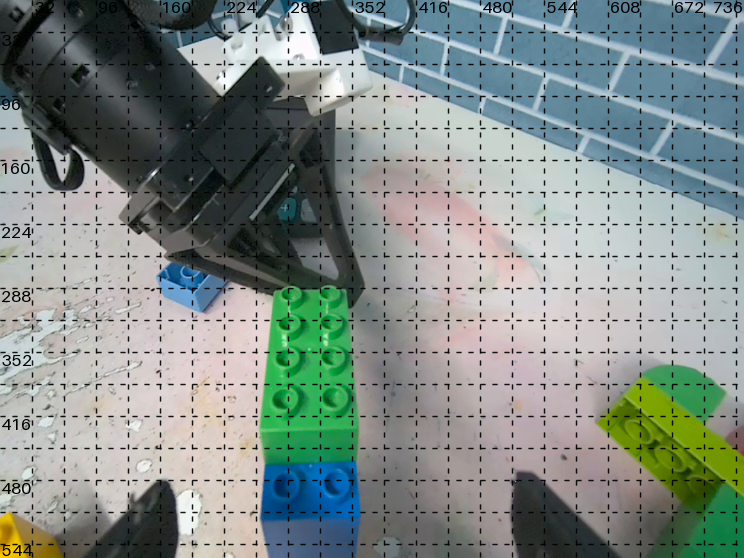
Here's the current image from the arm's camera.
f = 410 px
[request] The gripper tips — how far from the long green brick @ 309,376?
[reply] 0.04 metres from the fingertips.
